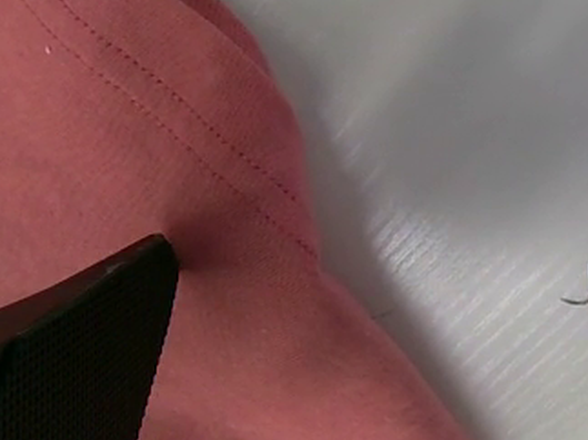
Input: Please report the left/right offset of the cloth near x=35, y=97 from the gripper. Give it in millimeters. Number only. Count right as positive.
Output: -72
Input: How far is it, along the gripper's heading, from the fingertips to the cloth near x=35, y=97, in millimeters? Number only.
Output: 23
